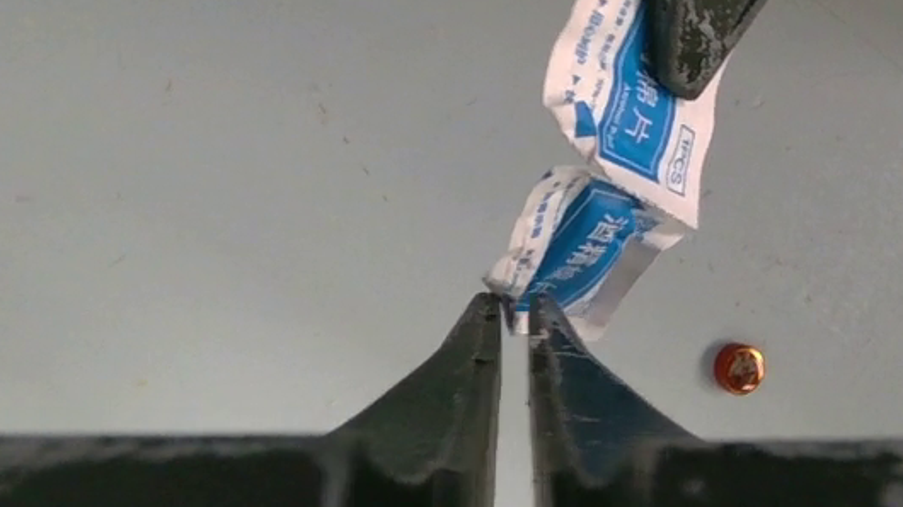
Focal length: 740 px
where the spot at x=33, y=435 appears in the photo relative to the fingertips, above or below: below
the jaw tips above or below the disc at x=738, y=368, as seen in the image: above
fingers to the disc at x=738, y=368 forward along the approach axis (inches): 3.9
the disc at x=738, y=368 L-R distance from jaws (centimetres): right by 11.1
